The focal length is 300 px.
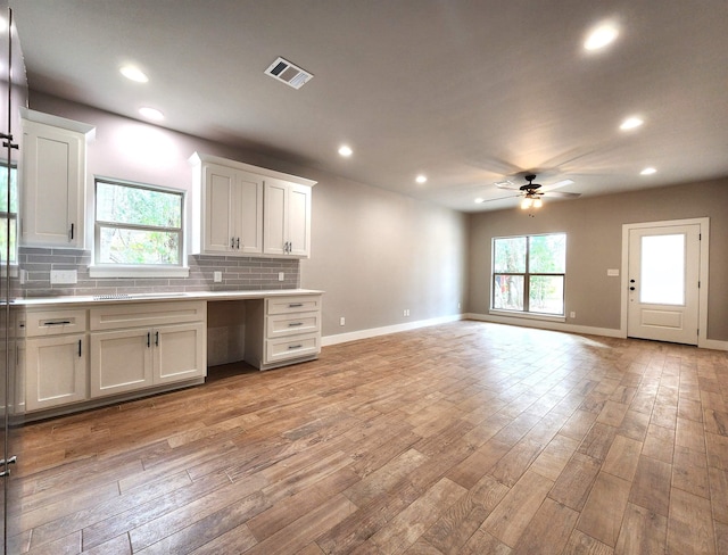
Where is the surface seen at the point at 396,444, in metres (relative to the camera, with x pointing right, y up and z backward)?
(0.23, -1.16, -2.11)

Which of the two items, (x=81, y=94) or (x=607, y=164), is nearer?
(x=81, y=94)

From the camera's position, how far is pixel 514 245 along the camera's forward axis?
7297 millimetres

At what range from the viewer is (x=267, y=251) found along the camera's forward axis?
390 centimetres

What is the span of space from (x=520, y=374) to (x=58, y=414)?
14.5 feet

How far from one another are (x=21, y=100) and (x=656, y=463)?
4638 millimetres

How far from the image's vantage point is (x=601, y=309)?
5.99 meters

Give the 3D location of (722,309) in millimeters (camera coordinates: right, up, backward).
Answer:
(5734, -518, -4852)

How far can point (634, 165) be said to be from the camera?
4270mm

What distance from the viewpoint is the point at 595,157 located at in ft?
13.2

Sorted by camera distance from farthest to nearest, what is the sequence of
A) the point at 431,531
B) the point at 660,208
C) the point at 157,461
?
1. the point at 660,208
2. the point at 157,461
3. the point at 431,531

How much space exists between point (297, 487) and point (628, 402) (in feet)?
10.1

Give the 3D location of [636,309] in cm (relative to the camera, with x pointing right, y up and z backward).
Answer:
(504, -60, -562)

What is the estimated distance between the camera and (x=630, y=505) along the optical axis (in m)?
1.57

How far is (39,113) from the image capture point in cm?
240

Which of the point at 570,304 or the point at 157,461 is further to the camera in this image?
the point at 570,304

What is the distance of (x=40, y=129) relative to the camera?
2.49 meters

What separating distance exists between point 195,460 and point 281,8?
2.82 metres

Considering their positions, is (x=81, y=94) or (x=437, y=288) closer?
(x=81, y=94)

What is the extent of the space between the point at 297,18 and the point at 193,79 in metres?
1.18

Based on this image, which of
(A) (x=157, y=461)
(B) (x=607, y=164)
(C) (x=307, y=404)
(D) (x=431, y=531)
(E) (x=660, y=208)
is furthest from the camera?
(E) (x=660, y=208)

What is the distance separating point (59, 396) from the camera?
238cm

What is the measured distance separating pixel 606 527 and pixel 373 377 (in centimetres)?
226
